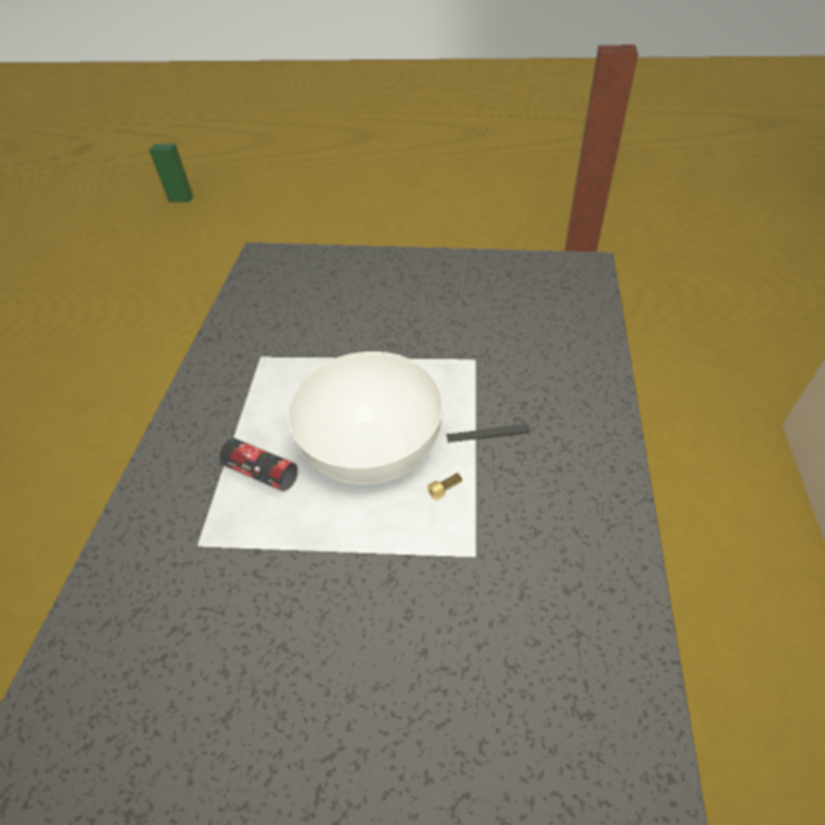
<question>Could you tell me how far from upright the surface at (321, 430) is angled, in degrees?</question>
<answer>48</answer>
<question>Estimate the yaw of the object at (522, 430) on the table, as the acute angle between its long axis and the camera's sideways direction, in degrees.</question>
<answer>7</answer>
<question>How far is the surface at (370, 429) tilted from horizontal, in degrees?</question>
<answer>0</answer>
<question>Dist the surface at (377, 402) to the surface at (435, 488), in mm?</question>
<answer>225</answer>
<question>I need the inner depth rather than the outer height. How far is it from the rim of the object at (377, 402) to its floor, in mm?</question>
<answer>112</answer>
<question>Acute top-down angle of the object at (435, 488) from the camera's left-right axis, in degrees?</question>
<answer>33</answer>
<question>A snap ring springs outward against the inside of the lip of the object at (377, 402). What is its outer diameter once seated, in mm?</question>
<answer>255</answer>
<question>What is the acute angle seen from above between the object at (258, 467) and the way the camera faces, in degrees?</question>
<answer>60</answer>
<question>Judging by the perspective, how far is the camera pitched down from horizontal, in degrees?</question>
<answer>49</answer>
